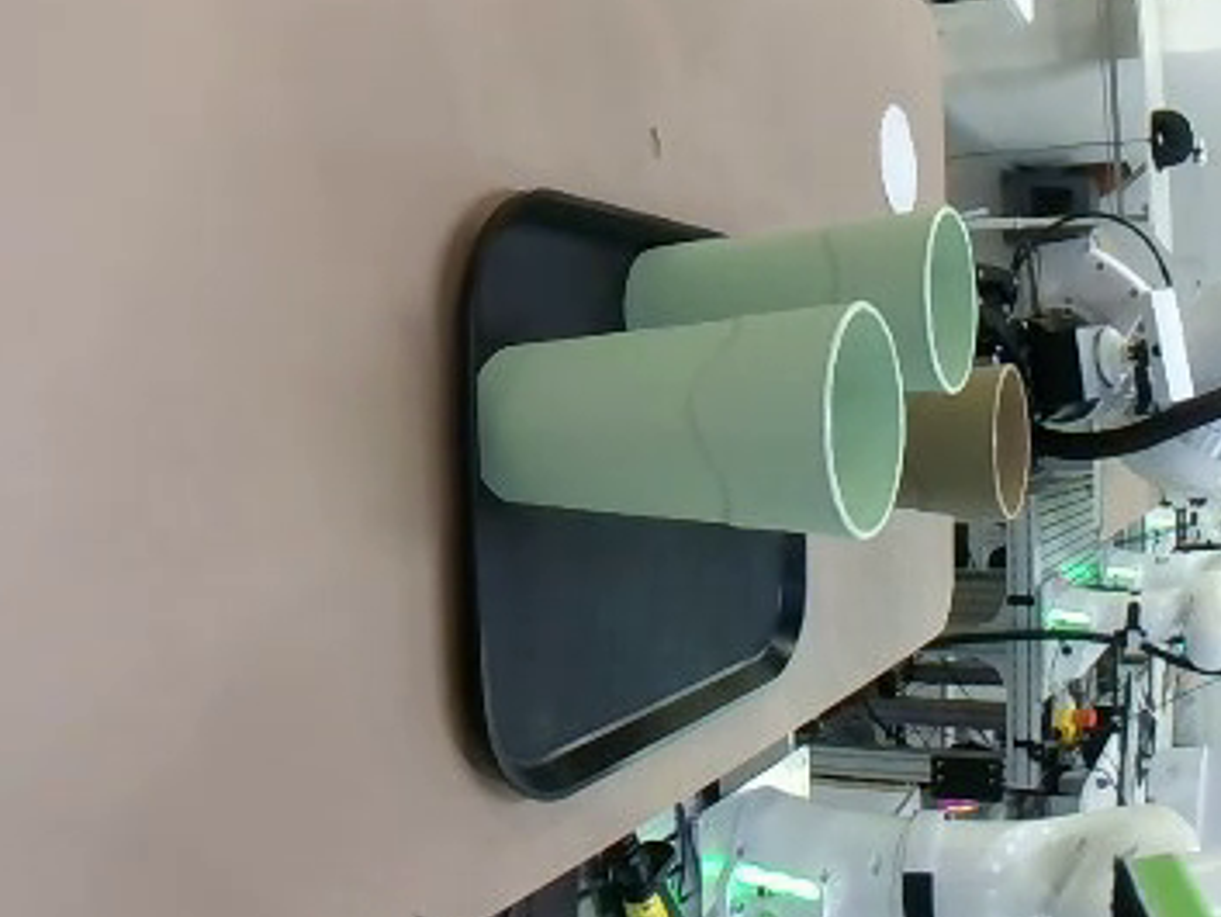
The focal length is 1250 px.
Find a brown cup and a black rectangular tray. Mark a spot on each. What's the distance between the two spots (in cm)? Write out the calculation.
Brown cup: at (963, 437), depth ≈ 65.4 cm
Black rectangular tray: at (617, 628), depth ≈ 61.3 cm
Gap across the image ≈ 20.0 cm
Depth gap = 65.4 - 61.3 = 4.1 cm
Straight-line distance = √(gap across the image² + depth gap²) = √(20.0² + 4.1²) = 20.4 cm
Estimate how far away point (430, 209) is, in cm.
46.6
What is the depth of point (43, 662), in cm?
30.4
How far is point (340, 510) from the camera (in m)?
0.42
